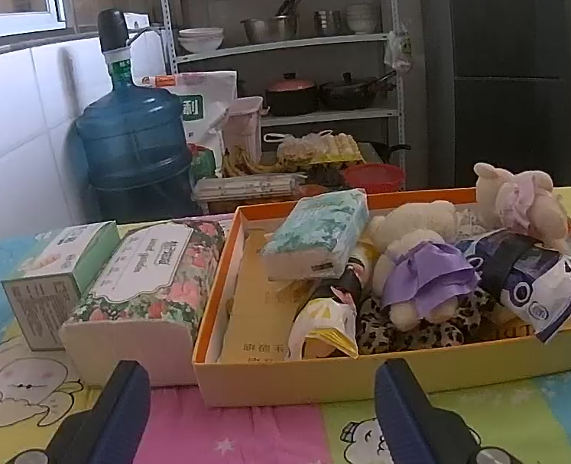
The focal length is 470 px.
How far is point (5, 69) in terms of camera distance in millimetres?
753

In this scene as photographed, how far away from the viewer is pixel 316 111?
2095 mm

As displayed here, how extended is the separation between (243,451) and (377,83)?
2033 mm

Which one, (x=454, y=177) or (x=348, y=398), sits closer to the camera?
(x=348, y=398)

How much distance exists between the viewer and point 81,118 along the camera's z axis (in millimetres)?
1029

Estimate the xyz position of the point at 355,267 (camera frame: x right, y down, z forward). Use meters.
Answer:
(0.046, 0.023, 0.304)

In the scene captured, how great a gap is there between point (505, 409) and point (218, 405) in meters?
0.166

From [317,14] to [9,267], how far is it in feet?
6.623

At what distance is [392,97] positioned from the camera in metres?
2.031

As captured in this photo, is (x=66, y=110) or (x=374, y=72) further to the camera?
(x=374, y=72)

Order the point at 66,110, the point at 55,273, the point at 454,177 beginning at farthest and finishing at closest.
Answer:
the point at 454,177, the point at 66,110, the point at 55,273

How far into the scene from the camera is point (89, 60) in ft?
3.782

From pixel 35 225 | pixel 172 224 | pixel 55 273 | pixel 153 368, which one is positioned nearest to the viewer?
pixel 153 368

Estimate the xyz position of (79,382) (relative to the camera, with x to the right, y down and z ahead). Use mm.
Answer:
(-141, 103, 288)

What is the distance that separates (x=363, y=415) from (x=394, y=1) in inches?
76.55

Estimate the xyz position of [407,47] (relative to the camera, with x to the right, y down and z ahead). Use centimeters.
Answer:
(52.9, -79.6, 187.2)

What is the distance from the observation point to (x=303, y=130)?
7.078 ft

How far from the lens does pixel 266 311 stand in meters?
0.340

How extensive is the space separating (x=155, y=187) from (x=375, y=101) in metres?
1.346

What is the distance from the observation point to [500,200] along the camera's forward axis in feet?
1.036

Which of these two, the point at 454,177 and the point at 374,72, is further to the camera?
the point at 374,72

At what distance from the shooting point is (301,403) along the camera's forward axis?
256 millimetres

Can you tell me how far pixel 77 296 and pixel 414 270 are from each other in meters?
0.223
